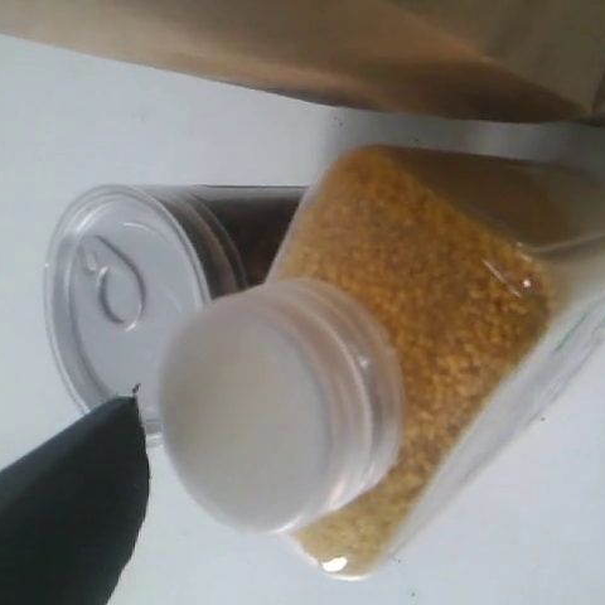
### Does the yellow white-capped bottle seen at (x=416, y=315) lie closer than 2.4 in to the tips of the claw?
yes

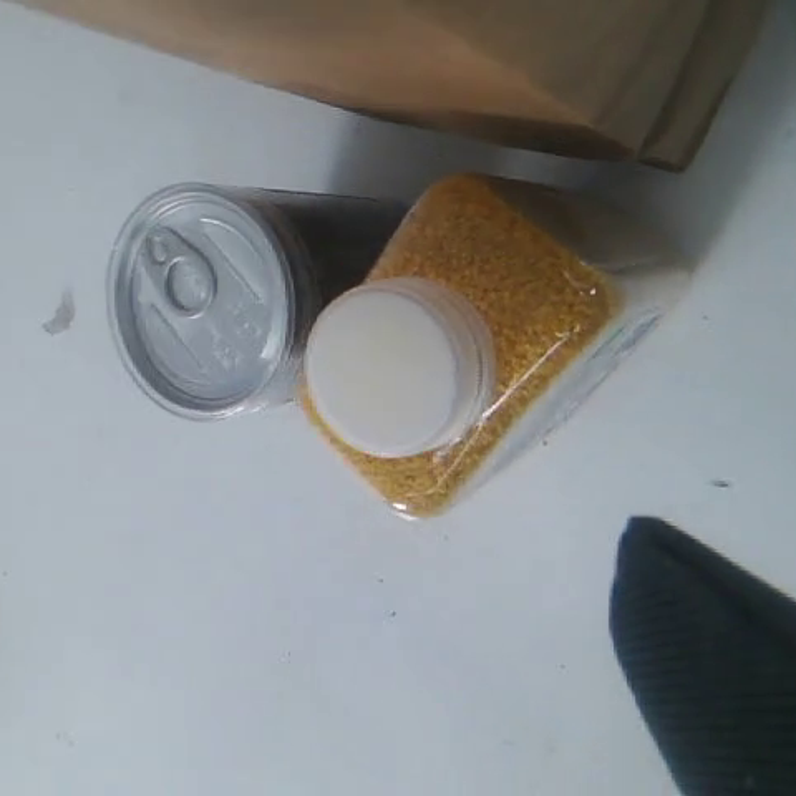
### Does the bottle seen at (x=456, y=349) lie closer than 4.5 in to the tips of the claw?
yes

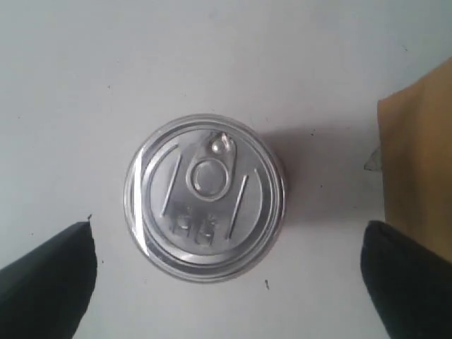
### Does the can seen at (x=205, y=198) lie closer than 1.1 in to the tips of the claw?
no

